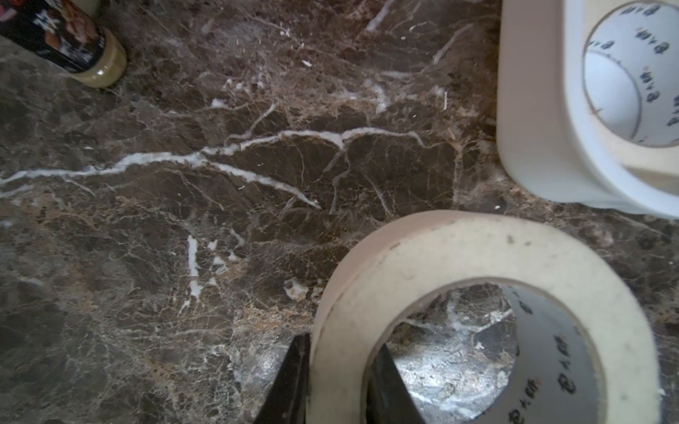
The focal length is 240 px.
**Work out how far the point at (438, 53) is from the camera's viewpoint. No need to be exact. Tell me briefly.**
From where the picture was taken, the point at (438, 53) is about 174 mm away.

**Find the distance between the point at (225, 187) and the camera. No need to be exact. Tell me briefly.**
The point at (225, 187) is at a depth of 166 mm.

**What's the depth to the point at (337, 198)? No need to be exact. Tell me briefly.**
The point at (337, 198) lies at roughly 166 mm from the camera.

